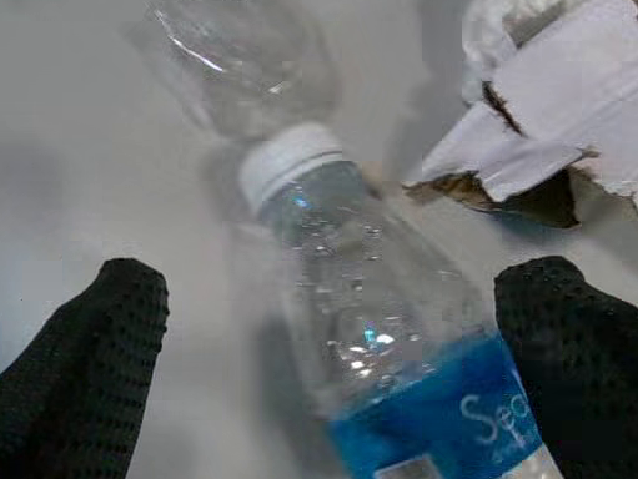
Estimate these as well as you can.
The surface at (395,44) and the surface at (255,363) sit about 112 millimeters from each other.
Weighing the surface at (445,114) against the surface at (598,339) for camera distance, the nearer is the surface at (598,339).
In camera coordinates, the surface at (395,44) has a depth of 168 millimeters.
